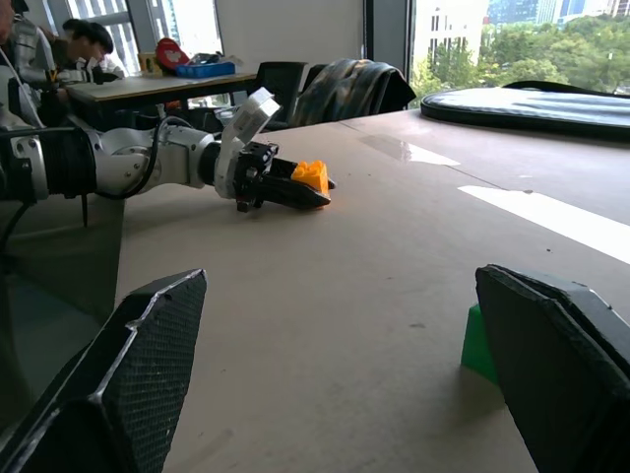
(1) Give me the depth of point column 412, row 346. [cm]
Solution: 23.6 centimeters
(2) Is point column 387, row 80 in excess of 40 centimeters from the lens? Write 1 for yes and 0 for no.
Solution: 1
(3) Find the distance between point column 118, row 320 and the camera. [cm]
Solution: 7.0 centimeters
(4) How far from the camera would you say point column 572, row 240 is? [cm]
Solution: 32.8 centimeters
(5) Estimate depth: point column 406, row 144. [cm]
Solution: 63.6 centimeters
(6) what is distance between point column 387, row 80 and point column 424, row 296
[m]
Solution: 0.914 meters
